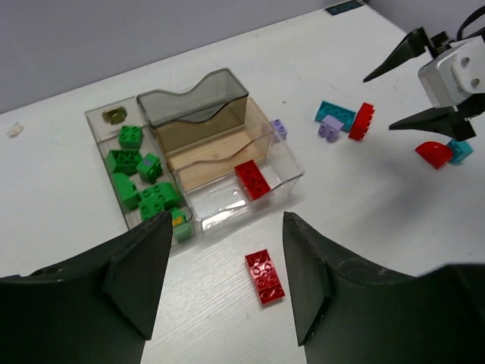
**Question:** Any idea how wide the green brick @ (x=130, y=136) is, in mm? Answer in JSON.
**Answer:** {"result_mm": 37}

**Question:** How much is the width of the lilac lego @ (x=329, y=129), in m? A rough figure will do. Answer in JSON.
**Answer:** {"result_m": 0.03}

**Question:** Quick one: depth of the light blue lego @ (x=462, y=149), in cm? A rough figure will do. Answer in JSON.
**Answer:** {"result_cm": 48}

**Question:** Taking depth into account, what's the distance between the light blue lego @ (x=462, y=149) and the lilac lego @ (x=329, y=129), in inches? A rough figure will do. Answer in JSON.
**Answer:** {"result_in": 9}

